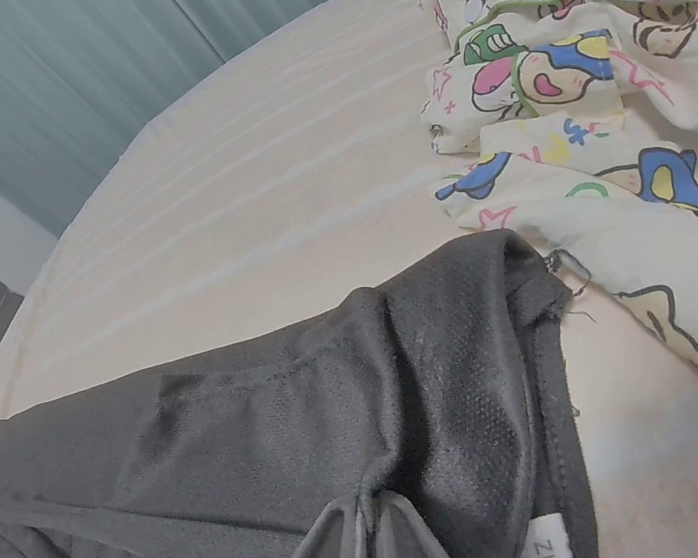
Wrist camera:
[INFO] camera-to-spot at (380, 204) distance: 19.3 centimetres
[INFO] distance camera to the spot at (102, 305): 32.7 centimetres
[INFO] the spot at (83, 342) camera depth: 30.3 centimetres
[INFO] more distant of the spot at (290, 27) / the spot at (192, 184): the spot at (290, 27)
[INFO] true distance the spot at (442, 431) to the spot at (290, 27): 108.1 centimetres
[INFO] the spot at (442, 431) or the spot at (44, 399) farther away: the spot at (44, 399)
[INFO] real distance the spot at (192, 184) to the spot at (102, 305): 16.4 centimetres
